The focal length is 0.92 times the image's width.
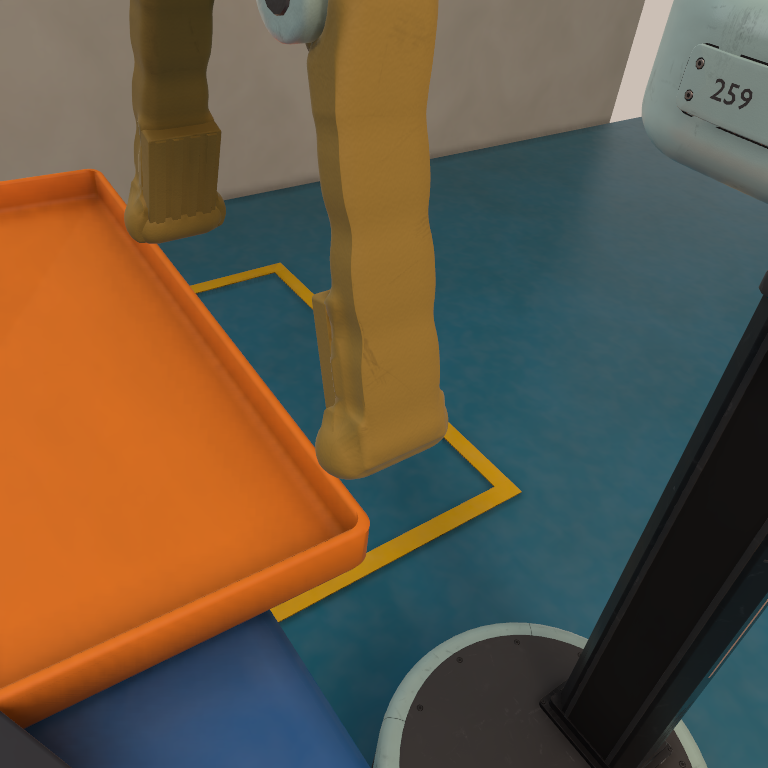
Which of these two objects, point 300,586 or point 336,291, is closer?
point 336,291

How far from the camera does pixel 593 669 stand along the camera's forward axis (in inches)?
32.62

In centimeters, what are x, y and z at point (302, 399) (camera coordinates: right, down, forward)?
(-19.0, 3.6, 165.9)

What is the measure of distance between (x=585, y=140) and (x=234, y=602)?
3216 mm

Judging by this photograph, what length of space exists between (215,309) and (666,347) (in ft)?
4.049

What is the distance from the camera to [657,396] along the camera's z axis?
5.864 feet

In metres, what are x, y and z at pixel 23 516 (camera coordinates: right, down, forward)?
(-0.182, 0.067, 0.359)

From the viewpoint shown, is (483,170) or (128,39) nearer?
(128,39)

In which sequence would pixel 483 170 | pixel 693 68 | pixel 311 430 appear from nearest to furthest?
pixel 693 68, pixel 311 430, pixel 483 170

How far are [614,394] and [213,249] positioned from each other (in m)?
1.228

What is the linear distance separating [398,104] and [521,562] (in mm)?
1320

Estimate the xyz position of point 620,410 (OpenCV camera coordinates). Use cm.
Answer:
(57.6, 6.5, 173.2)

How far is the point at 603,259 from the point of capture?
2316 millimetres

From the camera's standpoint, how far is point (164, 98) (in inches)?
7.51

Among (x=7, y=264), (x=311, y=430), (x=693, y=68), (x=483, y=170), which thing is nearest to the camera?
(x=693, y=68)

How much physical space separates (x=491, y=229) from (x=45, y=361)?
2.103m

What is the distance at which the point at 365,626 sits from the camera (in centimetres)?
122.3

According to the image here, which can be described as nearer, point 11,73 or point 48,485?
point 48,485

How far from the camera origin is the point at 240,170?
236.9cm

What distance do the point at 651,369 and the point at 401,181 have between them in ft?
6.173

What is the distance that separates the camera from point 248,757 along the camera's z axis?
0.935ft

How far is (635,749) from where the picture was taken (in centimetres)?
82.5

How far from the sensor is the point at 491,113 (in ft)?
9.458
